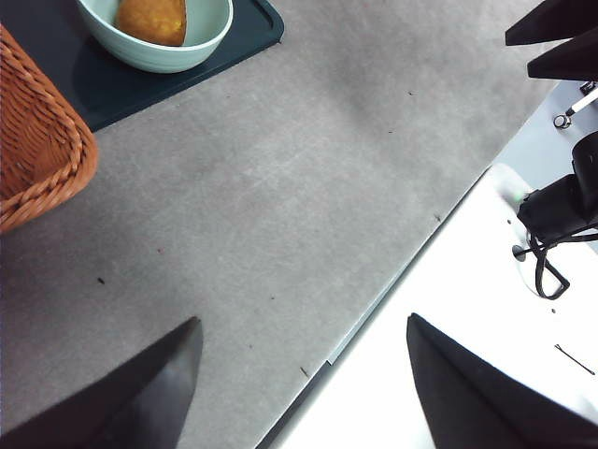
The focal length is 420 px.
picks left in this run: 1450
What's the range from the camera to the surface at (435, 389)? 10.0 centimeters
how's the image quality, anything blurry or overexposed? The tabletop is fairly sharp, but the gripper fingers at the bottom are out of focus and the white area at lower right is very bright.
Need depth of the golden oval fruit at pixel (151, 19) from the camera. 33.2 centimeters
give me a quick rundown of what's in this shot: A wrist camera looks down on a grey tabletop with a woven basket and a pale green bowl holding a brownish item on a dark tray, with blurry dark gripper fingers at the bottom and black equipment at the right.
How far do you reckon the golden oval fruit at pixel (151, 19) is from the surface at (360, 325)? 29.8 centimeters
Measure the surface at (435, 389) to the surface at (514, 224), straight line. 44.1 centimeters
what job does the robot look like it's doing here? It looks like a tabletop pick-and-place task, though nothing is clearly being gripped right now.
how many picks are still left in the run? 1450 picks
